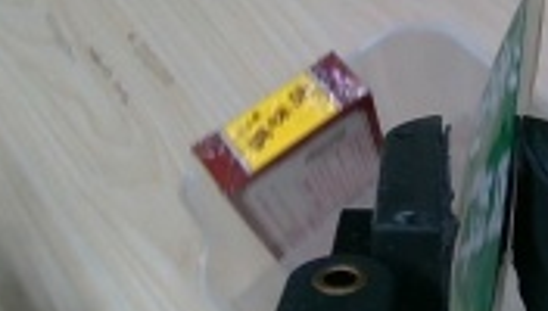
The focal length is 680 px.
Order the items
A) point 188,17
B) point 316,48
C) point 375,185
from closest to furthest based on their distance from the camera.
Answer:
point 375,185 → point 316,48 → point 188,17

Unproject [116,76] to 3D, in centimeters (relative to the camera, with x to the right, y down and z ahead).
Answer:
(-9.0, -4.8, 42.5)

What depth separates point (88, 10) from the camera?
456mm

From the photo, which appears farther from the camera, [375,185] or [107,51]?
[107,51]

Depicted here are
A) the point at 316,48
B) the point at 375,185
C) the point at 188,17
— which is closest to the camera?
the point at 375,185

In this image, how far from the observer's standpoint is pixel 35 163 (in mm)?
410

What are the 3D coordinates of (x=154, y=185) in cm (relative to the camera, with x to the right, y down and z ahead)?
(-6.1, 1.5, 38.3)

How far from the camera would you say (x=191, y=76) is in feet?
1.35

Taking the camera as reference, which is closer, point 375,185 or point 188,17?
point 375,185

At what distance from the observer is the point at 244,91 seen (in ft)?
1.29

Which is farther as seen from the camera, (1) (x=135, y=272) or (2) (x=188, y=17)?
(2) (x=188, y=17)

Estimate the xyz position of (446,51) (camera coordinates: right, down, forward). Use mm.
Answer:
(72, -44, 274)

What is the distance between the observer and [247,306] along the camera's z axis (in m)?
0.33

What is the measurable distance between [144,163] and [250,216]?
0.531ft

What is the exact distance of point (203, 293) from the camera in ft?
1.14

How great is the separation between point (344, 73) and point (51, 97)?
248mm

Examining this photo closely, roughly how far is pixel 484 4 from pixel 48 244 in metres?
0.27

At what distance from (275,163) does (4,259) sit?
0.705 ft

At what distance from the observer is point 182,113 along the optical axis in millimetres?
400

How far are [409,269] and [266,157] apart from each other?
15.4 centimetres

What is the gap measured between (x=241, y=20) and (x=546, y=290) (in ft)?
1.19

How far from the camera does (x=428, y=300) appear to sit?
7.4 centimetres

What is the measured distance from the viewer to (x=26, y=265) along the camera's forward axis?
0.38 m
